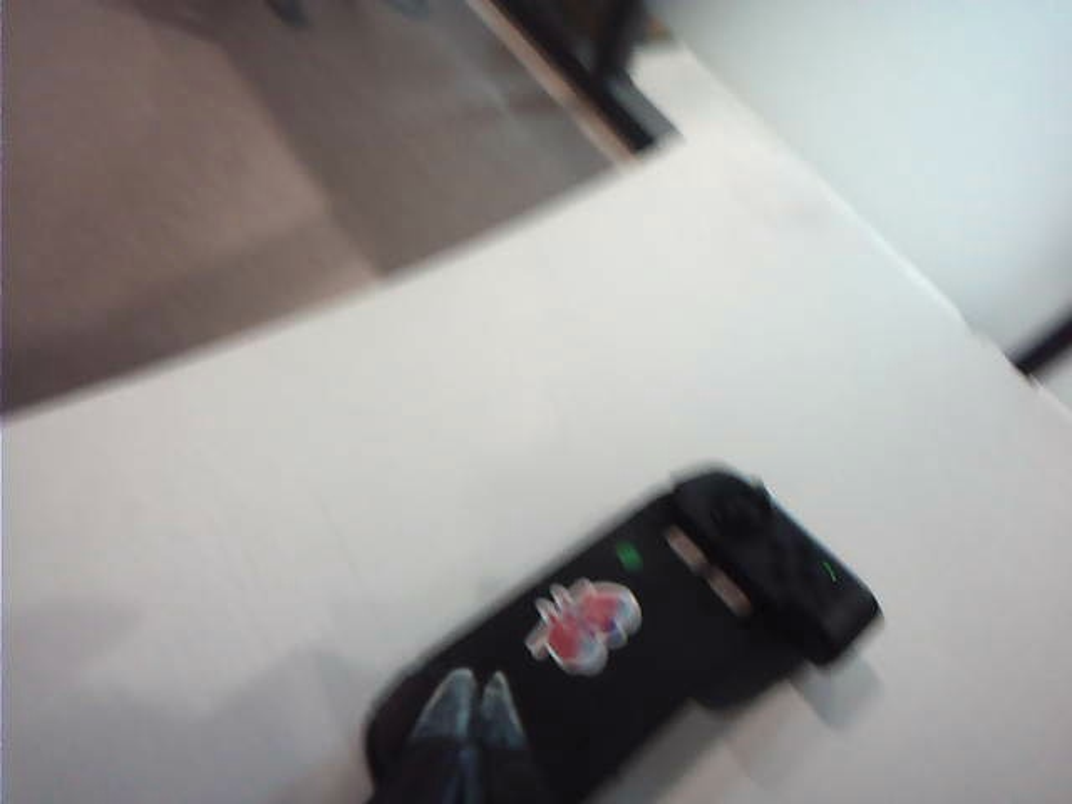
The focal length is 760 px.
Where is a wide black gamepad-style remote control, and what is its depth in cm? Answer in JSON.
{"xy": [622, 664], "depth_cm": 31.1}
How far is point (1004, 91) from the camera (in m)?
1.028
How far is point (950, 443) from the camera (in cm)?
46.5
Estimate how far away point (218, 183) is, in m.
1.335
